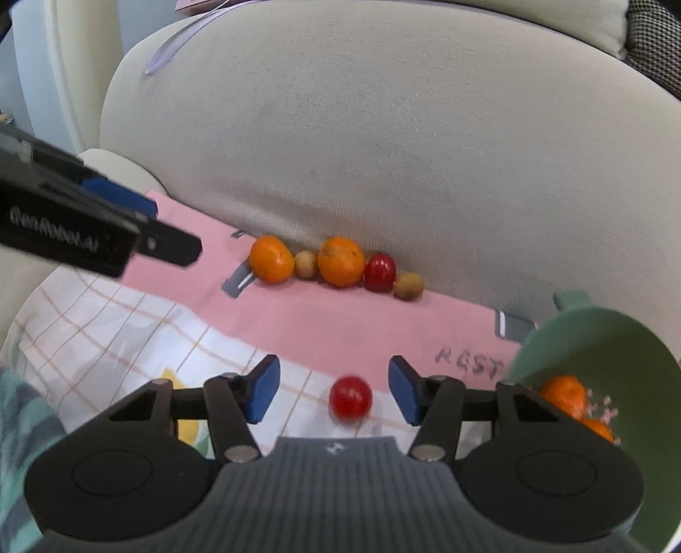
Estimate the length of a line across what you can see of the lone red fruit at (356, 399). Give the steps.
True size ≈ 3.0 cm
Opposite edges: (328, 399), (373, 399)
Apparent size = 373 − 328 = 45 px
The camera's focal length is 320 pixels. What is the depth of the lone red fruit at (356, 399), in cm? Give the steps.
Depth = focal length × true size ÷ apparent size = 320 × 3.0 ÷ 45 = 21.3 cm
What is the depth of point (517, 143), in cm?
22.0
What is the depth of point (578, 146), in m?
0.199
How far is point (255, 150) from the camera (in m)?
0.306
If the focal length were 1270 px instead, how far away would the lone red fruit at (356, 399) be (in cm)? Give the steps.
Depth = focal length × true size ÷ apparent size = 1270 × 3.0 ÷ 45 = 84.7 cm
